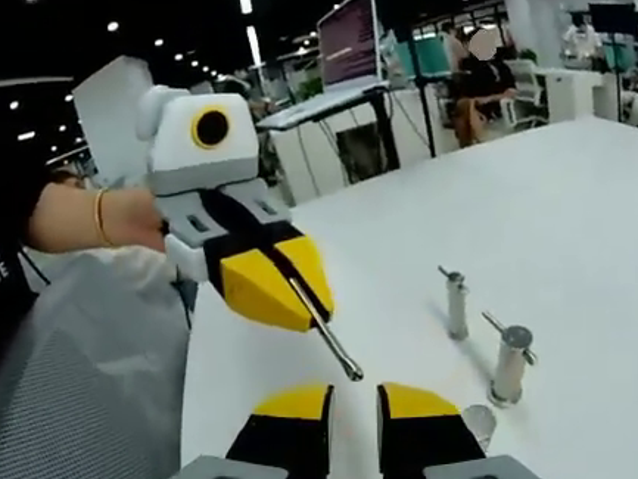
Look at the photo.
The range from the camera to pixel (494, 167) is 51.7 centimeters.
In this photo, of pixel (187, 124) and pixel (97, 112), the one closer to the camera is pixel (187, 124).
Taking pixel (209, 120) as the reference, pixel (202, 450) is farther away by 2.8 centimeters.
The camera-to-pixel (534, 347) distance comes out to 19.7 centimeters.
